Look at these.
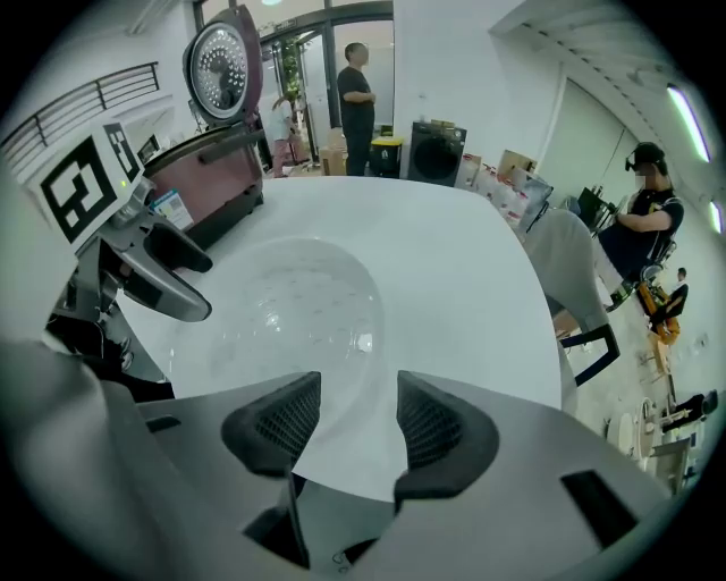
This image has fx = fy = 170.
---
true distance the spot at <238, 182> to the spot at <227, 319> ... 25.6 centimeters
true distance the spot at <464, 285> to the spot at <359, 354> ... 16.2 centimeters
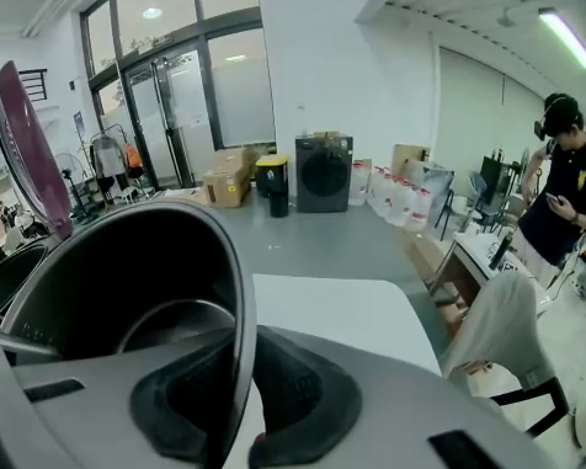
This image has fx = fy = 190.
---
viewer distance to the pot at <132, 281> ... 14.5 centimeters
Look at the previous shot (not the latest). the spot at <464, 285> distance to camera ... 20.8 centimeters
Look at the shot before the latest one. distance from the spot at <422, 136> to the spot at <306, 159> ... 231.0 centimeters
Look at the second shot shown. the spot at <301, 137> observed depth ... 187.6 centimeters
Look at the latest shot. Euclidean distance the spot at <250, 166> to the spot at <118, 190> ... 294.1 centimeters
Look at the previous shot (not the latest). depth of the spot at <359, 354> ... 16.2 centimeters
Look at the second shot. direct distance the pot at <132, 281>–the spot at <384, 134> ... 302.6 centimeters
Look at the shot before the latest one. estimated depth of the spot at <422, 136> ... 144.9 centimeters
